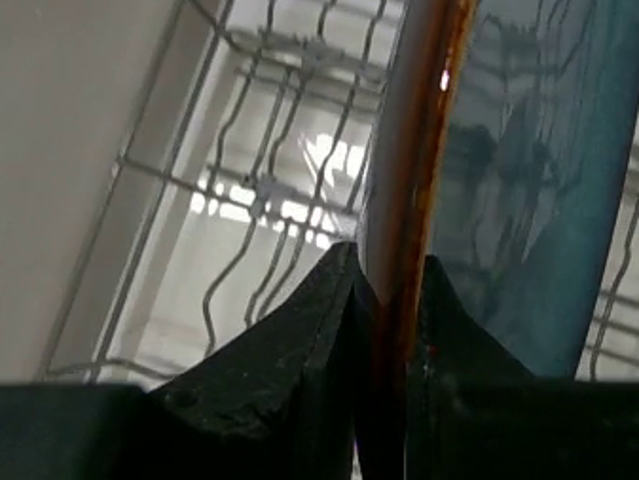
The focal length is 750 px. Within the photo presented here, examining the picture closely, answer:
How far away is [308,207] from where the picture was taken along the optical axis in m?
0.43

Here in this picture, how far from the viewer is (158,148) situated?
440 millimetres

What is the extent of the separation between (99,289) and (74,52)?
0.13 meters

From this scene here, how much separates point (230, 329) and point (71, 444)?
400mm

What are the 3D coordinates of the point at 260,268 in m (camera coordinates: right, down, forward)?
(-0.032, 0.016, 0.433)

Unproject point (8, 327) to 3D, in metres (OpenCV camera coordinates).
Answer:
(-0.163, 0.045, 0.421)

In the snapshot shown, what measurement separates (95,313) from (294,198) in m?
0.13

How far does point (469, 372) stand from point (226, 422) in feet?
0.10

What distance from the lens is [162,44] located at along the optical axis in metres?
0.44

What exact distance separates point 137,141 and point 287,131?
87 millimetres

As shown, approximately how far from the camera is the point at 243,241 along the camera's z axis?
435 millimetres

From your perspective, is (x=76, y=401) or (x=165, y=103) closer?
(x=76, y=401)

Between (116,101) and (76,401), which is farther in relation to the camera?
(116,101)

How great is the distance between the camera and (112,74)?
432 mm

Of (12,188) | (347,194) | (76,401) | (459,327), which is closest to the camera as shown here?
(76,401)

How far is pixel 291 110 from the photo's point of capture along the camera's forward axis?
43.1 cm

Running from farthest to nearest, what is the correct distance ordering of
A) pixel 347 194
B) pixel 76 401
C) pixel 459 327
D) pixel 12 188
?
pixel 347 194, pixel 12 188, pixel 459 327, pixel 76 401

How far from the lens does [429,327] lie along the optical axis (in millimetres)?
101

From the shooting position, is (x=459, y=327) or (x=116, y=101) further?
(x=116, y=101)

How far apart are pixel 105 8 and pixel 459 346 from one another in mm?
364

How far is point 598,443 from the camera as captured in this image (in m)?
0.03

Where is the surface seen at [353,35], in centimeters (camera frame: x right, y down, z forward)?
(2.0, -12.0, 43.0)

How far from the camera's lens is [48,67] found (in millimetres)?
378
